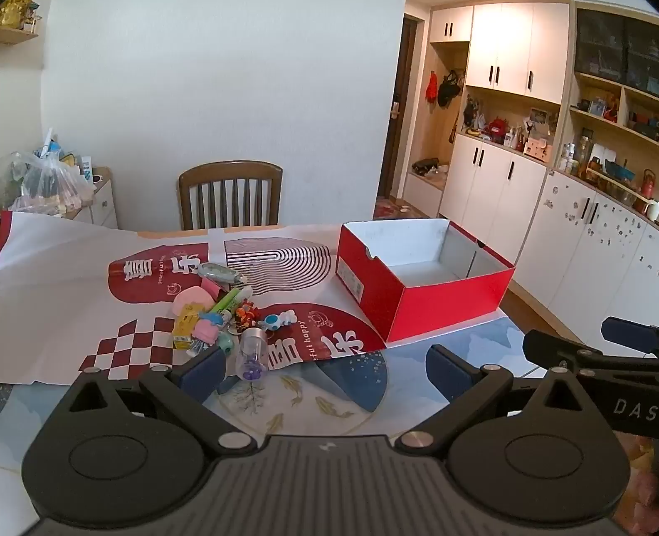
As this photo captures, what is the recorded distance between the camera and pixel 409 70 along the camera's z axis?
273.1 centimetres

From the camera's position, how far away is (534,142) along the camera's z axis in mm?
1859

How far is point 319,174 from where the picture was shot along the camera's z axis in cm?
142.5

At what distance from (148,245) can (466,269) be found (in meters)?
0.72

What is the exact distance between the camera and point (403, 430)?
1.115ft

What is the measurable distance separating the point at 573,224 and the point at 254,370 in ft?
6.79

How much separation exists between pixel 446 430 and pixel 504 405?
35mm

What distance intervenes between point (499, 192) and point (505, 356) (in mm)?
2061

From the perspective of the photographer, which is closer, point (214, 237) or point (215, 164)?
point (214, 237)

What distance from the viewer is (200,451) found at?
52 millimetres

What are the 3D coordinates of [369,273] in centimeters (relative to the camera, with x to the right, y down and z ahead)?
(6.4, 0.9, 49.9)

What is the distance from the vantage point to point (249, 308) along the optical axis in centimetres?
47.8

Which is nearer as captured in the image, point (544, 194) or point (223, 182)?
point (223, 182)

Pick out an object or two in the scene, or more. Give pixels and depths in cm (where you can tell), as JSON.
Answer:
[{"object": "small cabinet", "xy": [103, 204], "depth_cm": 95.6}, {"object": "wooden chair", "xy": [230, 170], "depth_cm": 122.9}, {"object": "red-and-white paper sheet", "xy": [59, 263], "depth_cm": 50.8}, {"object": "open red shoebox", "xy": [450, 299], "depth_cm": 46.9}, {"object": "clear vial", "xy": [252, 355]}]

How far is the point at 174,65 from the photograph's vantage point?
93.7 centimetres

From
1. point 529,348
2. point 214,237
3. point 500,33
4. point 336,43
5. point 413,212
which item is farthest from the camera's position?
point 413,212

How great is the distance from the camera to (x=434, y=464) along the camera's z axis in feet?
0.17

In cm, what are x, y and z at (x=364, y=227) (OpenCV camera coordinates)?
(6.6, -7.8, 59.2)
